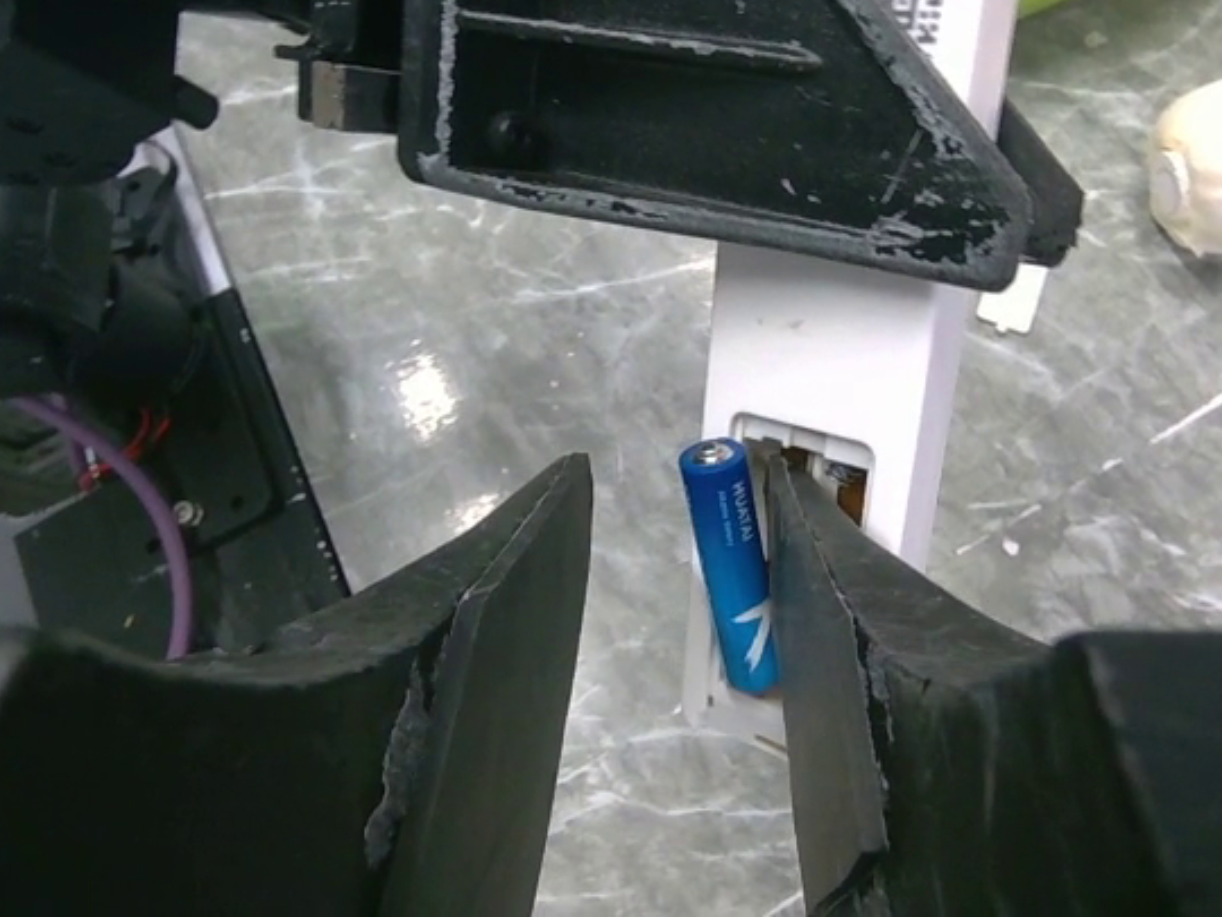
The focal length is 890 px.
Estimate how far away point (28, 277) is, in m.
0.296
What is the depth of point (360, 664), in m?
0.064
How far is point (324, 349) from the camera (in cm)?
42.0
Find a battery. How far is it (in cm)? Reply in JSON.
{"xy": [713, 465], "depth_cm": 13.3}
